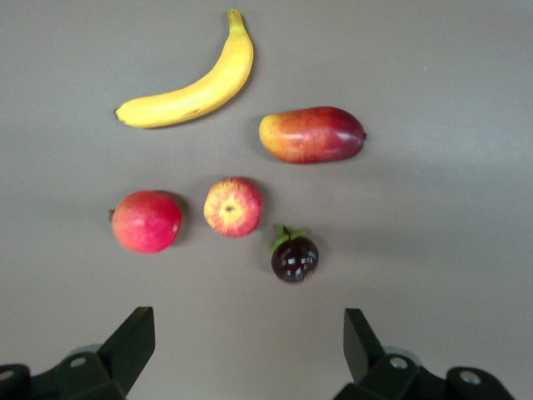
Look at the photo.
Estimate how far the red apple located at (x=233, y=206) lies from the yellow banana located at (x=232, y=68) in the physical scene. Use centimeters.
approx 15.7 cm
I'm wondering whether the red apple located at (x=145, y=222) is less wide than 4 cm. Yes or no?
no
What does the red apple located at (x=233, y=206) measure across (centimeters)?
Approximately 6.6 cm.
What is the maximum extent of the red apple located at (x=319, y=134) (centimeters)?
Estimated 11.8 cm.
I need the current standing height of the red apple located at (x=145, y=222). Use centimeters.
Its top is 7.2 cm up.
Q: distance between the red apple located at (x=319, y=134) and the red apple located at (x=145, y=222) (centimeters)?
Best guess: 21.9 cm.
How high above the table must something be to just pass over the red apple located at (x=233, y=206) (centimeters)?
Its top is 6.5 cm up.
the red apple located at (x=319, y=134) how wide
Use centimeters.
I'd say 6.0 cm.
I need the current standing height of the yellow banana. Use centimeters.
Its top is 3.8 cm up.
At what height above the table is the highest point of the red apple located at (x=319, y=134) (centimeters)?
Its top is 5.8 cm up.
